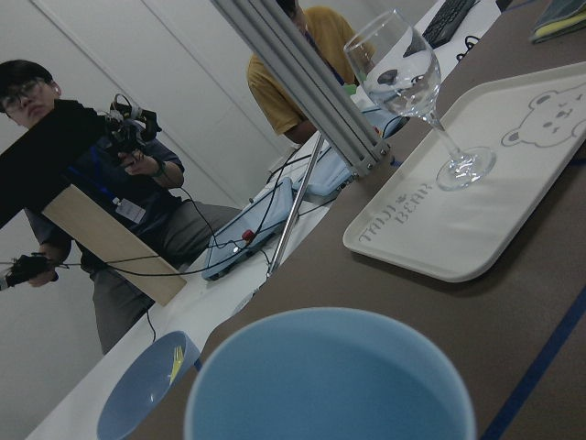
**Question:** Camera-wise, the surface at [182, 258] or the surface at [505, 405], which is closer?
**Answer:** surface at [505, 405]

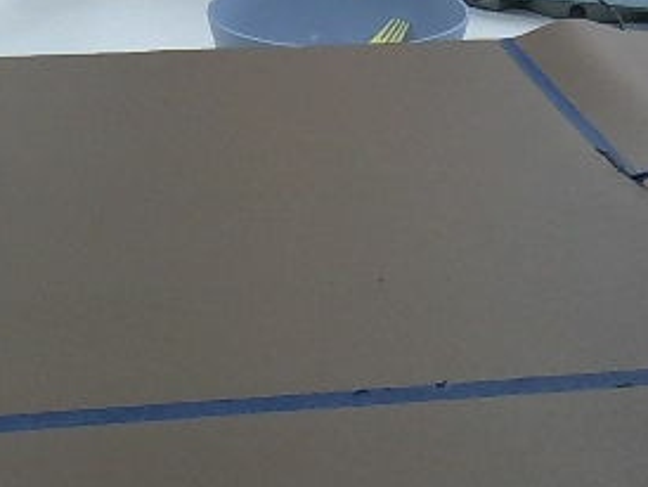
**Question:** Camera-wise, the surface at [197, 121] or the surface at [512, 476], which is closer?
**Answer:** surface at [512, 476]

